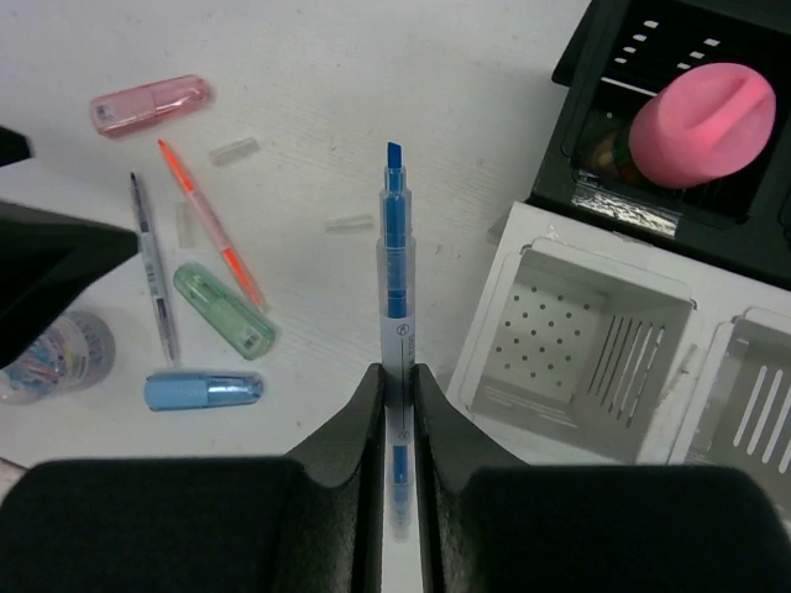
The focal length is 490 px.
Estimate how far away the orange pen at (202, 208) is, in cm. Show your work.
Physical span ≈ 14.1 cm
Endpoints: (162, 139), (261, 309)
Apparent span = √((261 - 162)² + (309 - 139)²) = 197 px
Depth = focal length · physical span / apparent span = 490 · 14.1 / 197 = 35.1 cm
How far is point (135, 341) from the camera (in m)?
0.36
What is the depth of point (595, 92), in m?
0.20
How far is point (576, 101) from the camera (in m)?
0.20
